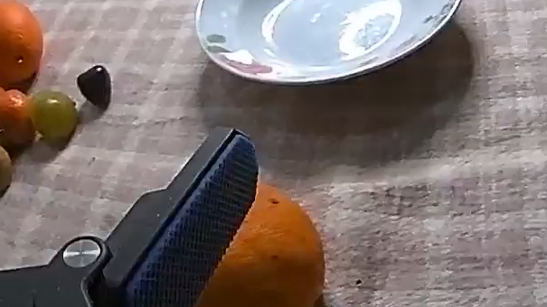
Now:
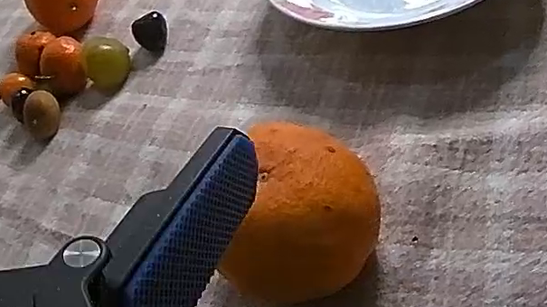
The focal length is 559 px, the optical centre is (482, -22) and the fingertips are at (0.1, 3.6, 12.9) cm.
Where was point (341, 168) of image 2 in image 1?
[285, 218]
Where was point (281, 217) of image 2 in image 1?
[233, 265]
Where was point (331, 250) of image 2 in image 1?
[281, 296]
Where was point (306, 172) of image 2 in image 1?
[253, 224]
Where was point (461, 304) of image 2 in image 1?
out of view
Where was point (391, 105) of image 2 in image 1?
[329, 155]
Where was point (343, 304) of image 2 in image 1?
out of view
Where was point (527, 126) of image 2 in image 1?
[459, 172]
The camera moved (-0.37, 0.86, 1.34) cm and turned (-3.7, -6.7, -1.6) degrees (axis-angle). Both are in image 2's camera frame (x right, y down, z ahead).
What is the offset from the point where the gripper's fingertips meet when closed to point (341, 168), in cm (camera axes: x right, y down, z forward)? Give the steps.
In image 1: (285, 218)
Lens distortion: too large to triangulate
Depth by eye ≈ 19.6 cm
Right of the camera ≈ -5.3 cm
Down from the camera ≈ 7.1 cm
From the fingertips = (right, down, depth) - fingertips = (-5.3, 7.1, 19.6) - (0.1, 3.6, 12.9) = (-5.4, 3.5, 6.7) cm
Between the fingers? no
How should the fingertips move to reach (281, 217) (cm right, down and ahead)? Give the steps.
In image 1: (233, 265)
Lens distortion: too large to triangulate
Depth by eye ≈ 17.3 cm
Right of the camera ≈ -7.0 cm
Down from the camera ≈ 8.3 cm
From the fingertips = (right, down, depth) - fingertips = (-7.0, 8.3, 17.3) - (0.1, 3.6, 12.9) = (-7.1, 4.7, 4.4) cm
Between the fingers? no
